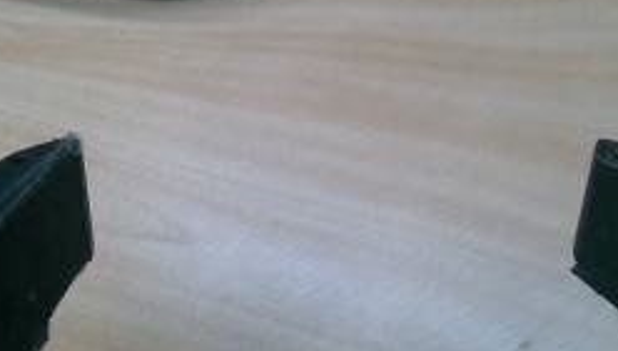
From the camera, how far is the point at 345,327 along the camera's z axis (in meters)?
0.126

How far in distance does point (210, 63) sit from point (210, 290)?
86 millimetres

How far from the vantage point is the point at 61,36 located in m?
0.200

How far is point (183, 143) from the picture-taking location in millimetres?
164

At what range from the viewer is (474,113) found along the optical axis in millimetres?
164

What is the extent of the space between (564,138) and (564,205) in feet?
0.078

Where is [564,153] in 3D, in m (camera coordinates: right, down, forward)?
(0.071, -0.006, 0.153)

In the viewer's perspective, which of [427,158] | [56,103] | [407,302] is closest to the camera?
[407,302]

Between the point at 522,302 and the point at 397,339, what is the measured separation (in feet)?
0.100

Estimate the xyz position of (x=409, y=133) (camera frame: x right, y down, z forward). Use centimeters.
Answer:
(3.0, -1.3, 16.1)

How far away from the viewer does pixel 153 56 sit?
0.190 metres

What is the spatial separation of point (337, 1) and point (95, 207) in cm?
11.6

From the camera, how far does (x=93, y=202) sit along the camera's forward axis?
0.151m

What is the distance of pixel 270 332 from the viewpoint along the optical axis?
0.126 m

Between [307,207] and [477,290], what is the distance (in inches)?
1.83

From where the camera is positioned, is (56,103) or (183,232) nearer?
(183,232)

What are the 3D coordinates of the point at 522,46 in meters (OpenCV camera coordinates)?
(0.072, -0.044, 0.182)

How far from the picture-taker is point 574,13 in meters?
0.191

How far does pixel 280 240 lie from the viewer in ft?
0.462

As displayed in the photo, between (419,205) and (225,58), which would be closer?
(419,205)

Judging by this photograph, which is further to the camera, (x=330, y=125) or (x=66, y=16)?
(x=66, y=16)

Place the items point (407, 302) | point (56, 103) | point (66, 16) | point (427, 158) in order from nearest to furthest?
point (407, 302) < point (427, 158) < point (56, 103) < point (66, 16)

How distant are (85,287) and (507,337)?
0.100 meters
